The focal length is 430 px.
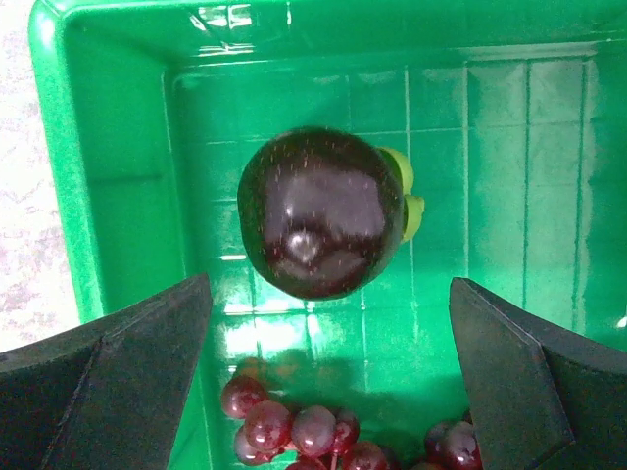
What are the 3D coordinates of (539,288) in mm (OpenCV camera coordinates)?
(108, 26, 195)

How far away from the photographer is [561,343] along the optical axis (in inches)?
3.21

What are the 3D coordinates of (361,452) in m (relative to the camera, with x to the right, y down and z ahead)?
(0.022, 0.097, 0.187)

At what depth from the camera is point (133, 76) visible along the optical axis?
6.61 inches

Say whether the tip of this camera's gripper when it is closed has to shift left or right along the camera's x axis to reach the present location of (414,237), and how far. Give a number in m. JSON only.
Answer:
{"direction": "right", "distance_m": 0.042}

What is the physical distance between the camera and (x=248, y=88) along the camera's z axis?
0.191 meters

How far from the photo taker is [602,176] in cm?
18.2

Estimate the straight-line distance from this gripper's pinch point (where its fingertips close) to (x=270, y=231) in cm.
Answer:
3.8

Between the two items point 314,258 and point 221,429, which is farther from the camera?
point 221,429

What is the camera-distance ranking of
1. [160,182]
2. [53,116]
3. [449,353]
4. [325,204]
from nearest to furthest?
[325,204]
[53,116]
[160,182]
[449,353]

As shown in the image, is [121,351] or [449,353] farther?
[449,353]

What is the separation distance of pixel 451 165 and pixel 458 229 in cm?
3.0

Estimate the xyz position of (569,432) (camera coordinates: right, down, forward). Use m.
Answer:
(0.042, 0.033, 0.067)

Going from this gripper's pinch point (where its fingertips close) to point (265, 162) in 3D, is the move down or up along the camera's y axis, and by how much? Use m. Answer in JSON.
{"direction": "up", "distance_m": 0.039}

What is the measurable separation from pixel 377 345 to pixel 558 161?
4.76 inches

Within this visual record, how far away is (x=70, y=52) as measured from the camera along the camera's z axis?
0.138 meters

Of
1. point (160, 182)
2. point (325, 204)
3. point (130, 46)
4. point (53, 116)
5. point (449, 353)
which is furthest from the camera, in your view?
point (449, 353)

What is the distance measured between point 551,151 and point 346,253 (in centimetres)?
12.4

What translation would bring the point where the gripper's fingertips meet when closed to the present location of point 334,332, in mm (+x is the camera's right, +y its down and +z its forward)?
(5, 30, 60)

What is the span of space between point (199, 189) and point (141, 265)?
4.9 centimetres

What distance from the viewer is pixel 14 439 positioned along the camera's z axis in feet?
0.214

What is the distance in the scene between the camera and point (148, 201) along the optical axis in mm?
176

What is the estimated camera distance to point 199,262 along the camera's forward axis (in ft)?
0.685

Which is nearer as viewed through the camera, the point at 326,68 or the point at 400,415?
the point at 326,68

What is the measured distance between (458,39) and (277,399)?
0.186m

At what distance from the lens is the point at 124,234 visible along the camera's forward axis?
160 millimetres

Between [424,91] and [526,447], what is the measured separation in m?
0.147
